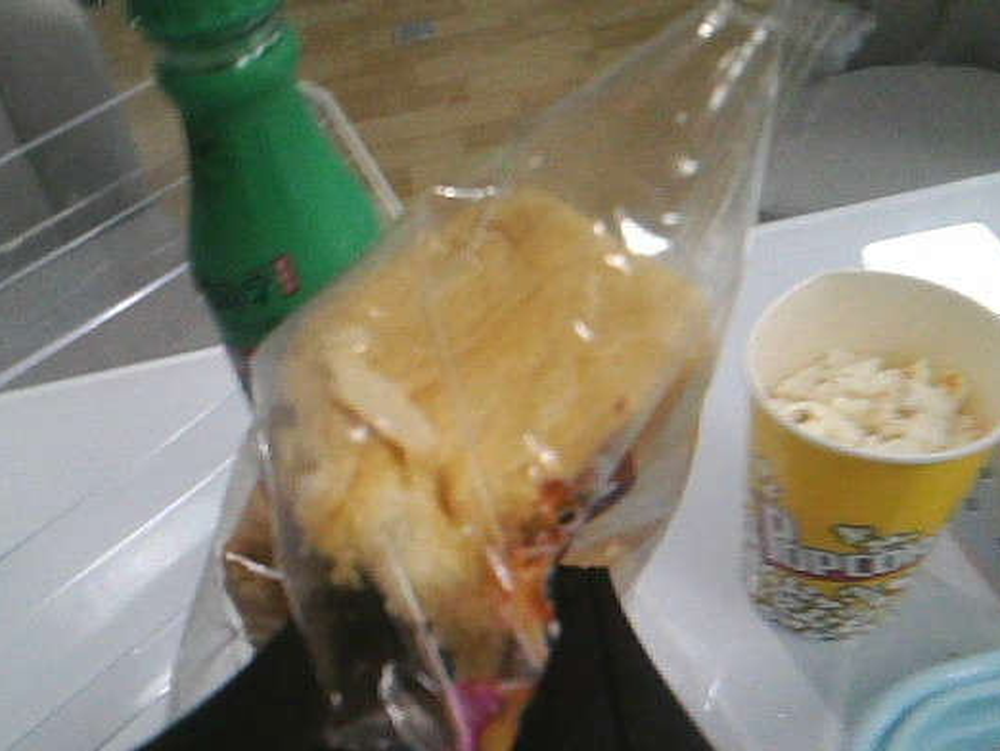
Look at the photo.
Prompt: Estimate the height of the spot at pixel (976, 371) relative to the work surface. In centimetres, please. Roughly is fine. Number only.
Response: 16

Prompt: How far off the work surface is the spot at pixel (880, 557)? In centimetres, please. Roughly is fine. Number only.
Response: 9

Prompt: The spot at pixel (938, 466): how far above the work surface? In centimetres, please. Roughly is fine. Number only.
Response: 17

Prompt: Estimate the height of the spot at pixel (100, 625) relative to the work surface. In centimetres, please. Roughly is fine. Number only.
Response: 0

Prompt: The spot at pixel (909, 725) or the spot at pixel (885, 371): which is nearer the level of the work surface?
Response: spot at pixel (885, 371)

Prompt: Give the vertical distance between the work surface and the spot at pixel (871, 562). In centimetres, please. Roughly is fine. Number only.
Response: 9

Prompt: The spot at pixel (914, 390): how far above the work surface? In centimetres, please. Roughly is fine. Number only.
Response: 15

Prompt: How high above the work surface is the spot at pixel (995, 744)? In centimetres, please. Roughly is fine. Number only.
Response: 16

